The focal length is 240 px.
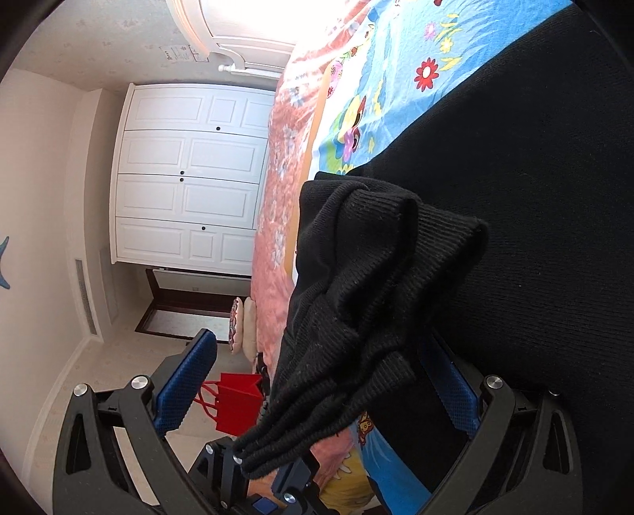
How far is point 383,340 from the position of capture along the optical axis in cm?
7.2

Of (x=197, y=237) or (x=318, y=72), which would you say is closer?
(x=318, y=72)

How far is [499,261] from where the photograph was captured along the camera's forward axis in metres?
0.084

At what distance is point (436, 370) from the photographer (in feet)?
0.290

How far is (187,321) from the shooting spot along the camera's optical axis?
10.503 ft

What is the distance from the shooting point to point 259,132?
1.832 meters

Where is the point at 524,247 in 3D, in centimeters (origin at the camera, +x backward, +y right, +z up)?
(-7.2, 8.2, 0.6)

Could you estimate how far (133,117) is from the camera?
142.3cm

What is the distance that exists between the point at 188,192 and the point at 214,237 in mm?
483

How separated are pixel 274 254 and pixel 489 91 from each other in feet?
3.354

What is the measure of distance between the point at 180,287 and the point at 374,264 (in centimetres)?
299.0

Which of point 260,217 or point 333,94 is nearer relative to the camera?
point 333,94

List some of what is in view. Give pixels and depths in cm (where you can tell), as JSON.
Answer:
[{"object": "red bag", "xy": [234, 400], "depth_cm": 85.6}, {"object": "pink floral quilt", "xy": [274, 198]}]

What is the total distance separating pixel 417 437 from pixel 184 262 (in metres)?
2.389

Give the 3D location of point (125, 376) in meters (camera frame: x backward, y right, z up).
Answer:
(-1.889, -2.186, -1.287)

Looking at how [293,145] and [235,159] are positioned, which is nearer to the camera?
[293,145]

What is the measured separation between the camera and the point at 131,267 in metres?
2.884

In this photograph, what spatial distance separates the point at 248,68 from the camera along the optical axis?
1213 millimetres
